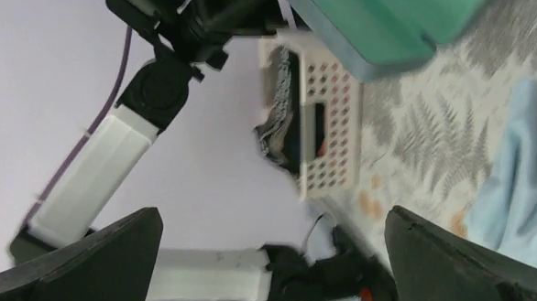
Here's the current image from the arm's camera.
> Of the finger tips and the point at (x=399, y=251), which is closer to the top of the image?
The finger tips.
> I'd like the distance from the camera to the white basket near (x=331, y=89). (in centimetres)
50.0
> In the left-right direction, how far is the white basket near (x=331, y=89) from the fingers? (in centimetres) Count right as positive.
7.2
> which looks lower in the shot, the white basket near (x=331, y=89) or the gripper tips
The gripper tips.
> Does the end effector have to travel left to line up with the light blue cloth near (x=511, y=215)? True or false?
False.
